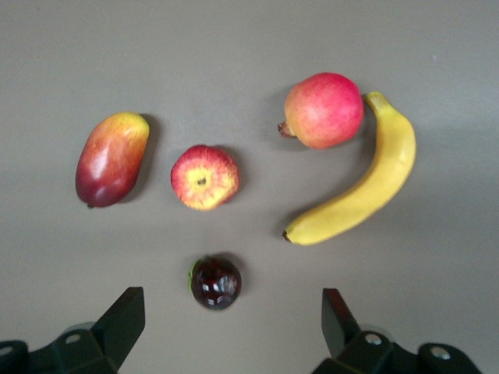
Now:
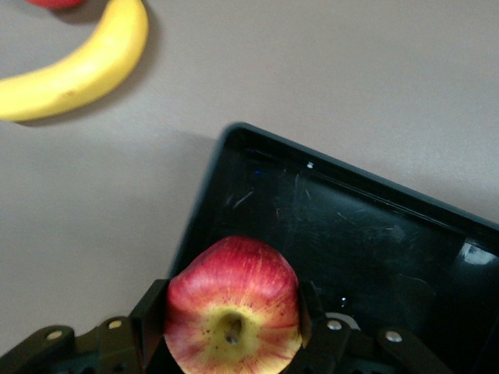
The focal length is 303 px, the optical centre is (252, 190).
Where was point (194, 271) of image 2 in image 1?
moved
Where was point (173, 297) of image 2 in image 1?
moved
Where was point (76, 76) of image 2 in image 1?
[379, 196]
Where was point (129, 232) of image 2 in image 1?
[422, 297]
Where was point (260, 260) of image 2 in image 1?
moved
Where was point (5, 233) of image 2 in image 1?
[317, 325]
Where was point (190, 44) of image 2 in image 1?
[442, 132]
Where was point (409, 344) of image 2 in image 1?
on the gripper
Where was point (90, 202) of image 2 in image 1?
[383, 282]
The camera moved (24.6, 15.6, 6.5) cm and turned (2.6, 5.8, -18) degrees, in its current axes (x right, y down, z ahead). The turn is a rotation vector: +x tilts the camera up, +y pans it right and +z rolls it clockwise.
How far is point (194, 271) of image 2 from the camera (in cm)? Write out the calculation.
In image 1: it moved, so can't triangulate
Depth ≈ 13.8 cm
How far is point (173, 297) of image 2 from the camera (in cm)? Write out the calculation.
In image 1: it moved, so can't triangulate
Depth ≈ 13.6 cm
